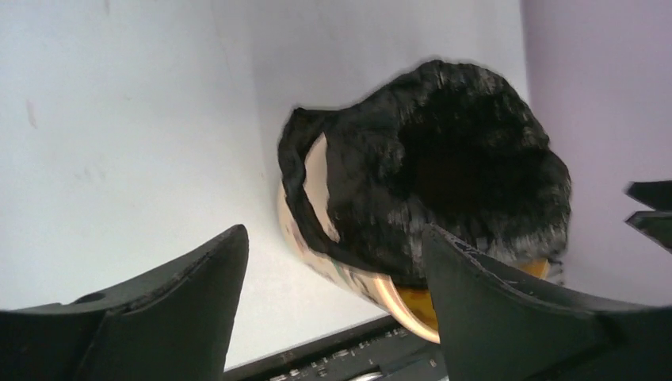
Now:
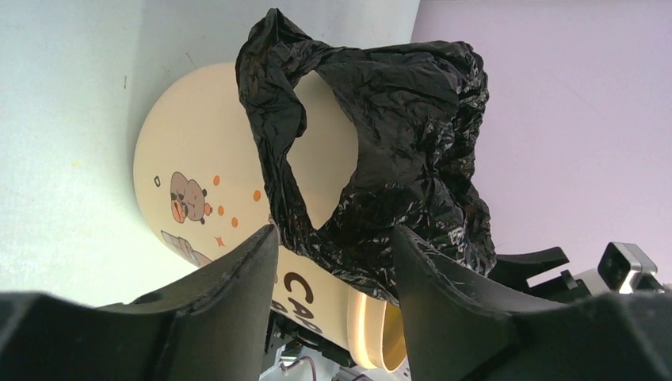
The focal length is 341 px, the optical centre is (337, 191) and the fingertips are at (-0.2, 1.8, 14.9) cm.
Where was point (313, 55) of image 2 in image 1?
[326, 126]
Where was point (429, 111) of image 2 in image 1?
[375, 140]
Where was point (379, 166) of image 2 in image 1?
[341, 191]
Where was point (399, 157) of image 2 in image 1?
[349, 180]
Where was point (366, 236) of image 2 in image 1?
[356, 236]
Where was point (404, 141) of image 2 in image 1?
[355, 167]
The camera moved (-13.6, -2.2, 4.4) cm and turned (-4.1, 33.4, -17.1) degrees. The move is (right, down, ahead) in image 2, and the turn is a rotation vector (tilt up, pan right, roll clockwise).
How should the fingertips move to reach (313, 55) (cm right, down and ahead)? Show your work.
In image 1: (326, 126)
Lens distortion: small
Corrected for the turn = (326, 126) rotated by (4.1, -33.4, 17.1) degrees = (129, 49)
Disparity in x = 129 - 313 = -184 px
Pixels from centre = 129 - 337 = -208 px
Depth = (focal length × move right - pixels from centre × move ahead) / disparity = (341 × (-13.6) - (-208) × 4.4) / (-184) = (-4637.6 - (-915.2)) / (-184) = -3722.4 / (-184) = 20.2 cm
Right of the camera = (x - centre x) × depth / focal length = (313 - 337) × 20.2 / 341 = -1.4 cm
Down from the camera = (y - centre y) × depth / focal length = (55 - 191) × 20.2 / 341 = -8.1 cm
From the fingertips = (right, down, depth) - fingertips = (-1.4, -8.1, 20.2) - (-0.2, 1.8, 14.9) = (-1.2, -9.9, 5.3) cm
Between the fingers? no
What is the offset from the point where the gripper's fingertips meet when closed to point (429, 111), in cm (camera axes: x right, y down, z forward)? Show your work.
In image 1: (375, 140)
Lens distortion: small
Corrected for the turn = (375, 140) rotated by (4.1, -33.4, 17.1) degrees = (186, 91)
Disparity in x = 186 - 429 = -243 px
Pixels from centre = 186 - 337 = -151 px
Depth = (focal length × move right - pixels from centre × move ahead) / disparity = (341 × (-13.6) - (-151) × 4.4) / (-243) = (-4637.6 - (-664.4)) / (-243) = -3973.2 / (-243) = 16.4 cm
Right of the camera = (x - centre x) × depth / focal length = (429 - 337) × 16.4 / 341 = 4.4 cm
Down from the camera = (y - centre y) × depth / focal length = (111 - 191) × 16.4 / 341 = -3.8 cm
From the fingertips = (right, down, depth) - fingertips = (4.4, -3.8, 16.4) - (-0.2, 1.8, 14.9) = (4.6, -5.6, 1.5) cm
Between the fingers? no
